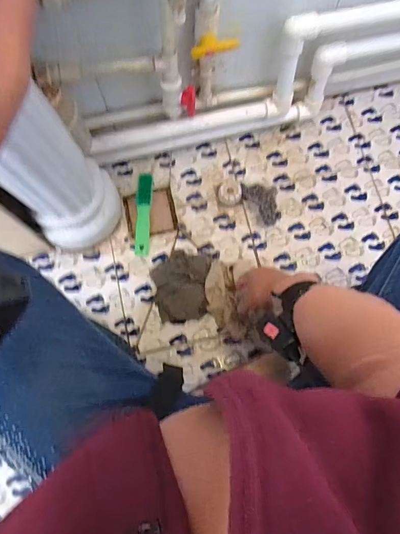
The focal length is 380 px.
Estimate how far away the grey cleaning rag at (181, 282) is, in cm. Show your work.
Opposite edges: (181, 250), (181, 323)
Physical size parallel to the image plane ≈ 15.2 cm
Size in the image = 323 − 250 = 73 px
Depth = focal length × physical size ÷ size in the image = 380 × 15.2 ÷ 73 = 79.1 cm
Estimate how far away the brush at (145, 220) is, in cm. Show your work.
Opposite edges: (145, 173), (140, 256)
Physical size parallel to the image plane ≈ 18.5 cm
Size in the image = √((145 − 140)² + (256 − 173)²) = 83 px
Depth = focal length × physical size ÷ size in the image = 380 × 18.5 ÷ 83 = 84.7 cm
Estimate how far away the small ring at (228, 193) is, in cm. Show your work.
Opposite edges: (228, 180), (228, 207)
Physical size parallel to the image plane ≈ 6.1 cm
Size in the image = 207 − 180 = 27 px
Depth = focal length × physical size ÷ size in the image = 380 × 6.1 ÷ 27 = 85.9 cm
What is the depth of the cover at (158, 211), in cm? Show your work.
Opposite edges: (125, 218), (175, 208)
Physical size parallel to the image plane ≈ 11.3 cm
Size in the image = √((175 − 125)² + (218 − 208)²) = 51 px
Depth = focal length × physical size ÷ size in the image = 380 × 11.3 ÷ 51 = 84.2 cm
